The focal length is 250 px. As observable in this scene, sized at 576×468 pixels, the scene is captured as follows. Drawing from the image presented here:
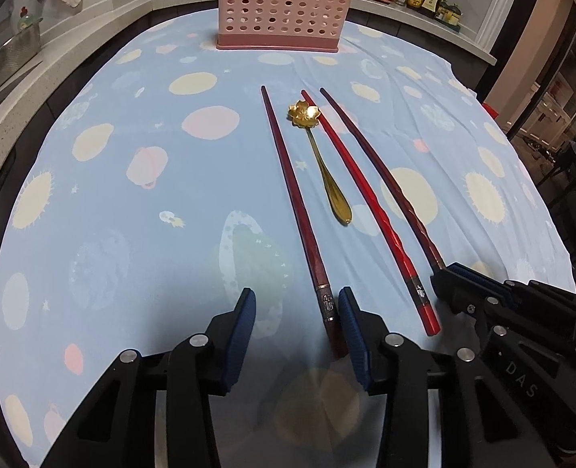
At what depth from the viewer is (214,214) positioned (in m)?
0.147

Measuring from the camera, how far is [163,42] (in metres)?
0.276

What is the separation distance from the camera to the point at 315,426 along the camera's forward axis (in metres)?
0.097

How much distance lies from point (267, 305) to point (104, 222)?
12.3 centimetres

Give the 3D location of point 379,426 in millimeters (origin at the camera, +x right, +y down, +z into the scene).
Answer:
(48, 105, 97)

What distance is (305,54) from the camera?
27.5 centimetres

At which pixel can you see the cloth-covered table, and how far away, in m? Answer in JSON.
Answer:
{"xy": [114, 208], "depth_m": 0.140}

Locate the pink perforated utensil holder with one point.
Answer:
(283, 8)

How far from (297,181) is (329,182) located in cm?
2.2

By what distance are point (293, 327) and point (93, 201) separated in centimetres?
16.4

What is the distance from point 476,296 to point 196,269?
158 millimetres

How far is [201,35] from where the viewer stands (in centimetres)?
29.3

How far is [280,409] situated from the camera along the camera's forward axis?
0.329 feet

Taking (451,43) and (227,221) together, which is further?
(451,43)

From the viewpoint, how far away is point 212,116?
189 mm

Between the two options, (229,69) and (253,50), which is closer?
(229,69)

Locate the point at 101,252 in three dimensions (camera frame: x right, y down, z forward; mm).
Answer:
(-119, 13, 125)

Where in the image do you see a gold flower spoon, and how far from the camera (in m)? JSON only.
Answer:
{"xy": [321, 156], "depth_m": 0.179}

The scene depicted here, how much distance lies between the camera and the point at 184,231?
5.48 inches

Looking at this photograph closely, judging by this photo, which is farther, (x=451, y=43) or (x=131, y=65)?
(x=451, y=43)
